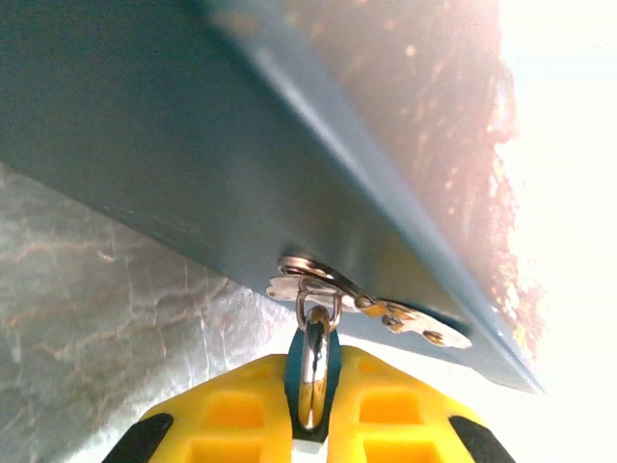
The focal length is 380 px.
<question>Where along the depth axis is pixel (294, 391), counting from the camera?</question>
<answer>About 7.3 cm</answer>
<question>Give me the depth of pixel (142, 341).</question>
<answer>About 9.1 cm</answer>
<question>What's the distance from my viewpoint to pixel (232, 399)?</question>
<answer>About 7.1 cm</answer>
<question>Tell me how far into the scene pixel (162, 325) sits, measured from the camera.</question>
<answer>About 9.5 cm</answer>
<question>Report the depth value at pixel (309, 419).</question>
<answer>About 7.1 cm</answer>
<question>distance camera pixel (340, 369)</question>
<answer>About 8.0 cm</answer>
